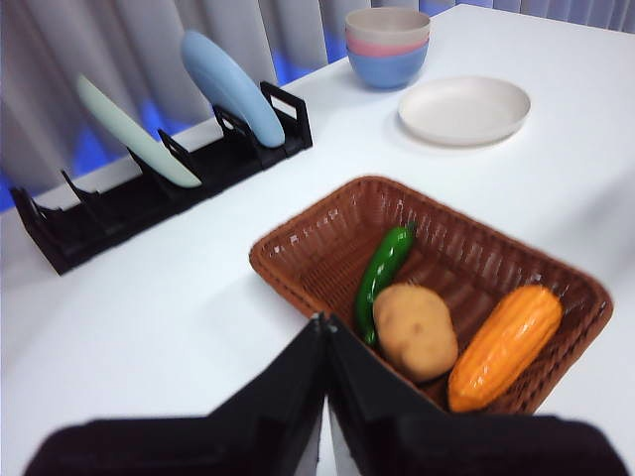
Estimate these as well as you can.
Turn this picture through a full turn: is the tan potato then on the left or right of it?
right

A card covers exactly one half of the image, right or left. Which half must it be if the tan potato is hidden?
right

